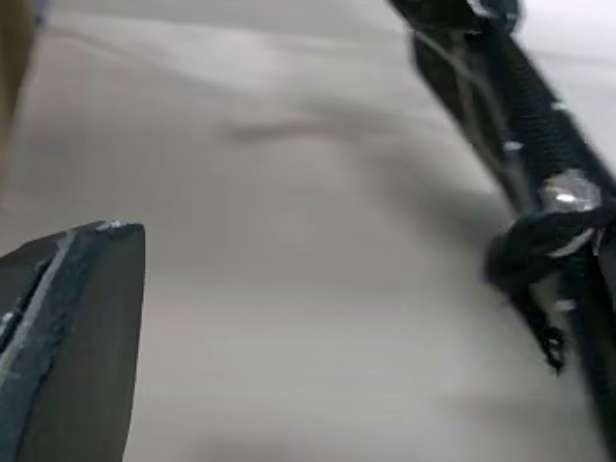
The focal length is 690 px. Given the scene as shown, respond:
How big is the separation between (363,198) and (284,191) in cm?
3.0

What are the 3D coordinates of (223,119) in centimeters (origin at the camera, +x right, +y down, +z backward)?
(-3.6, -4.7, -29.0)

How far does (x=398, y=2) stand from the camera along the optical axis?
178mm

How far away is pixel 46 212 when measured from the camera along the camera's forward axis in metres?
0.24

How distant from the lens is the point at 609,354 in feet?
0.33

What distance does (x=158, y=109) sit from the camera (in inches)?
11.48

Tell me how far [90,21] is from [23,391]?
31.1 centimetres

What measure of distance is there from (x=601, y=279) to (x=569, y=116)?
0.04 m

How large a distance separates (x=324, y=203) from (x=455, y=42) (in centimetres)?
11.0

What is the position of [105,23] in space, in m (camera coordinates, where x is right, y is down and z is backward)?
(-0.101, -0.103, -0.335)

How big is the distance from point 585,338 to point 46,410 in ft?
0.24

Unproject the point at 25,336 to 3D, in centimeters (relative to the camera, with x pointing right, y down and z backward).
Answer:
(-2.6, 1.0, -6.4)

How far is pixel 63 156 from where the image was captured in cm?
26.5

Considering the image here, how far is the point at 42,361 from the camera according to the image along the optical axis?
6.3cm

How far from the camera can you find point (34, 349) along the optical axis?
6.4cm

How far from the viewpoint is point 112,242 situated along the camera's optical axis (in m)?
0.08

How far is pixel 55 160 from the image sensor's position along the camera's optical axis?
0.26 metres
